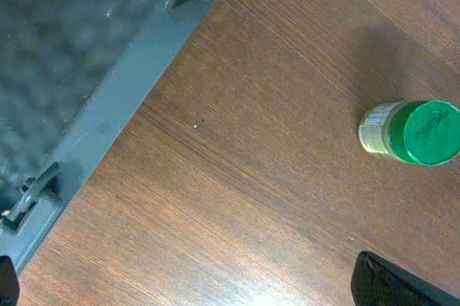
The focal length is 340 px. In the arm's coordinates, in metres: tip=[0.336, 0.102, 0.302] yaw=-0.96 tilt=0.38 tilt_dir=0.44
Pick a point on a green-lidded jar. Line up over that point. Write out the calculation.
Green-lidded jar: pixel (411, 131)
Spot straight below the gripper: (168, 160)
Offset right in the picture: about 0.240 m
Offset up in the picture: about 0.037 m
Picture right, in the arm's axes = (cos(yaw), sin(yaw)) = (cos(-0.96), sin(-0.96)) = (0.574, -0.819)
Picture up, in the arm's axes = (-sin(yaw), cos(yaw)) = (0.819, 0.574)
Move = offset right * picture right + offset up * picture up = 0.240 * (0.574, -0.819) + 0.037 * (0.819, 0.574) = (0.168, -0.175) m
Target = tip + move = (0.336, 0.102) + (0.168, -0.175) = (0.504, -0.073) m
Distance to move = sqrt(0.168^2 + (-0.175)^2) = 0.243 m
Lined up before the move (within 0.02 m)? 0.243 >= 0.02, so no
